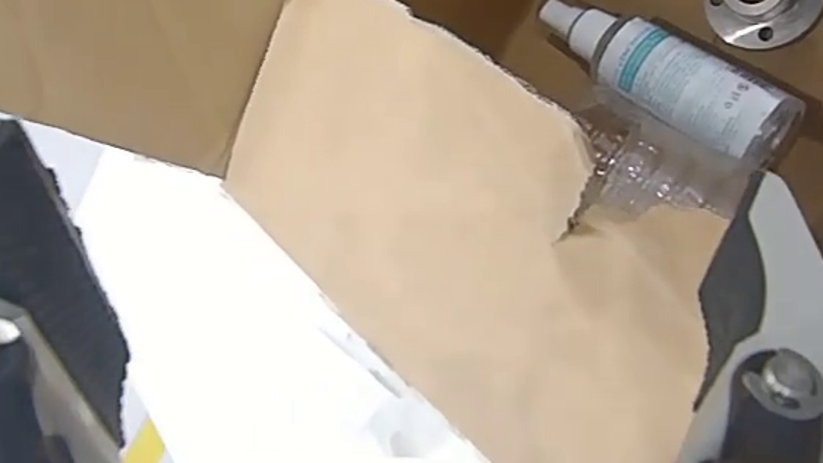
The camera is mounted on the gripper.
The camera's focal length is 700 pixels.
Question: Quick one: depth of the bottle at (x=646, y=65)? Give it in inches. Roughly is fine.
Answer: approximately 13 inches

Question: Planning a pinch grasp: is the bottle at (x=646, y=65) narrower than the 3.4 inches finger gap? (yes/no)
Answer: yes

